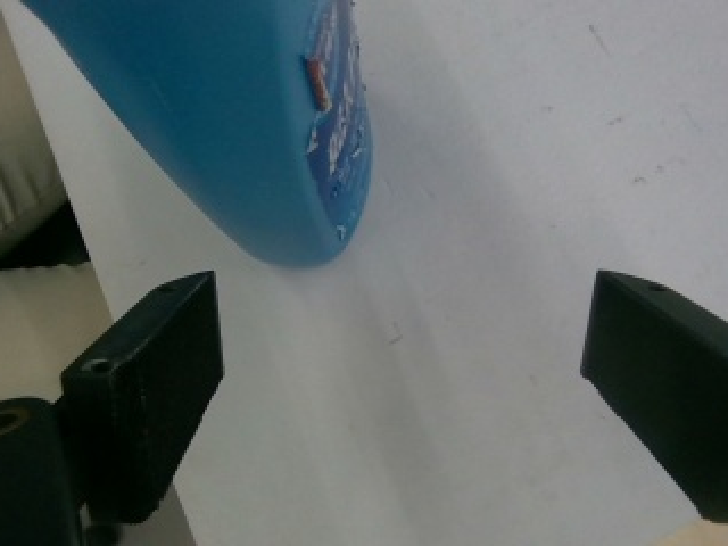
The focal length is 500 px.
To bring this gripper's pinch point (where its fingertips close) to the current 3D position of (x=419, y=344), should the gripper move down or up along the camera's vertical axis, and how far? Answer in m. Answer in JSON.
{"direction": "down", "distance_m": 0.021}

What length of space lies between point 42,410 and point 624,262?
0.642 ft

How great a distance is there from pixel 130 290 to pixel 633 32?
0.241 meters

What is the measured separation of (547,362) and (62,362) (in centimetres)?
29.2

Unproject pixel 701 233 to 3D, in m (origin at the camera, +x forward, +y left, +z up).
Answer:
(0.195, -0.133, 0.016)

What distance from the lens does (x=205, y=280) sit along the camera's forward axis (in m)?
0.095

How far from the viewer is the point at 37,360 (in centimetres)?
31.2

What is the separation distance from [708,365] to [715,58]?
0.199 m

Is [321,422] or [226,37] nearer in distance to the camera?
[226,37]

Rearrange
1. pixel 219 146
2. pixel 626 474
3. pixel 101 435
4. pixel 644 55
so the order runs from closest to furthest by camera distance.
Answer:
pixel 101 435
pixel 219 146
pixel 626 474
pixel 644 55

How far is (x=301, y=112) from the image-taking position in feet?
0.329

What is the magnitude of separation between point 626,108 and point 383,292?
0.128 m

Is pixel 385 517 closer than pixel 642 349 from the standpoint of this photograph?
No

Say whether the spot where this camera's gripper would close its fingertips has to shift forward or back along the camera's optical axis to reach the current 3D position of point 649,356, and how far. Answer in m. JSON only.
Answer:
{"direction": "back", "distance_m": 0.028}

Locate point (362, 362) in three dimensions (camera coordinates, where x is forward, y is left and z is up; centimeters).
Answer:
(19.1, 0.0, -3.5)

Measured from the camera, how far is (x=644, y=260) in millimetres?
194

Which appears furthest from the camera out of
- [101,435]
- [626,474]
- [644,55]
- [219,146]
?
[644,55]

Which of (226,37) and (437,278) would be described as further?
(437,278)

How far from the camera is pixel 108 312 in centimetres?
33.2

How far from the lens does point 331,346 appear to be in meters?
0.193

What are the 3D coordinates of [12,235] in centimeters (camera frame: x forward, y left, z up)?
(42.0, 30.4, 3.2)

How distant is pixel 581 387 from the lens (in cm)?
18.5

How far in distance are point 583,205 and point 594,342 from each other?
115 millimetres

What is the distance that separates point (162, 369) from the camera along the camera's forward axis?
0.077 metres

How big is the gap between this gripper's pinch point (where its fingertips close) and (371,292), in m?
0.084

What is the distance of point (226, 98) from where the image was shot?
86 millimetres

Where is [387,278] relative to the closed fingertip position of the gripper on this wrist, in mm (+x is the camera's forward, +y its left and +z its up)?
(85, -2, 4)
